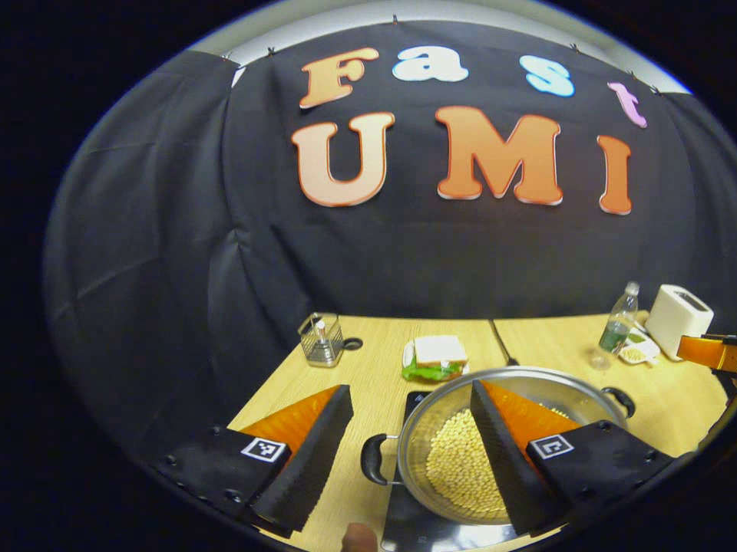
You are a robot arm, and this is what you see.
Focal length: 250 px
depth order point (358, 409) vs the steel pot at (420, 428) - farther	point (358, 409)
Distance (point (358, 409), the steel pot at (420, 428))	8 in
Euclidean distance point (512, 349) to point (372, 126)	30 in
